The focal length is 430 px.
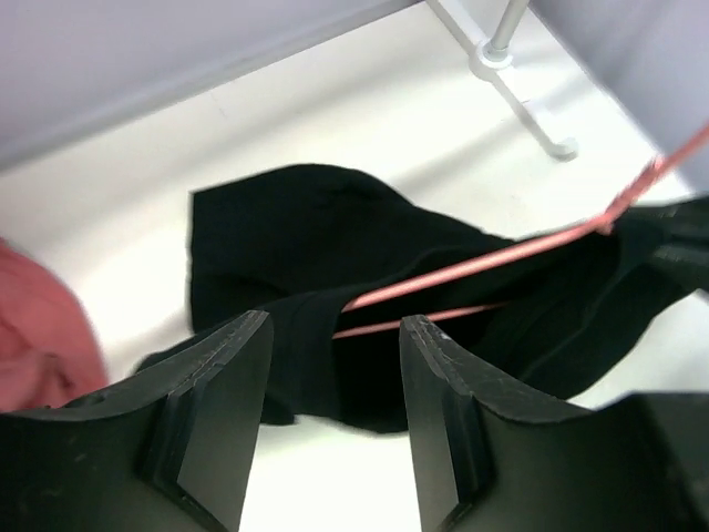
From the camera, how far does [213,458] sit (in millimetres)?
98

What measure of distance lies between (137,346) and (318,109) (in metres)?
0.388

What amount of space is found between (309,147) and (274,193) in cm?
8.6

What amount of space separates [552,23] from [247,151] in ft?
1.866

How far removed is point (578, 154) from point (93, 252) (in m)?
0.667

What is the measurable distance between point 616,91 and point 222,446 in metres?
0.815

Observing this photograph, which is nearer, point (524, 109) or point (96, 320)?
point (96, 320)

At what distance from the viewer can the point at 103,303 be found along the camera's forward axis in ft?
1.640

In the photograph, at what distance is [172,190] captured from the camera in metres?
0.549

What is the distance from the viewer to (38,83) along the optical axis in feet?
1.636

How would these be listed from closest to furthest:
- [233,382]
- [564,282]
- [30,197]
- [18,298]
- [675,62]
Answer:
1. [233,382]
2. [564,282]
3. [18,298]
4. [30,197]
5. [675,62]

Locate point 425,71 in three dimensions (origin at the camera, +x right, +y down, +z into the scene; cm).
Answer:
(11.3, -30.1, 64.3)

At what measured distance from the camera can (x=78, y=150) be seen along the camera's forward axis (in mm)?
553

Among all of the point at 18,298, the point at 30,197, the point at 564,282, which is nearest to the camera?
the point at 564,282

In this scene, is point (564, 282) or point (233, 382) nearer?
point (233, 382)

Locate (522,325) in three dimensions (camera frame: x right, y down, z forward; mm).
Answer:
(93, 28, 232)

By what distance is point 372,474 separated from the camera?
47.3 centimetres

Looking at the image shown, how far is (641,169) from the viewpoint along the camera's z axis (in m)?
0.626

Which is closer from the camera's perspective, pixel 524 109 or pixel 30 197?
pixel 30 197

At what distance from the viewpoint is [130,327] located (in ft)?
1.623

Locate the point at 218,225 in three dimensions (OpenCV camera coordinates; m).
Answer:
(-0.163, -0.059, 0.535)

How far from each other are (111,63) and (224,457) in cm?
58.0

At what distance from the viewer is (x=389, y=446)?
1.585ft
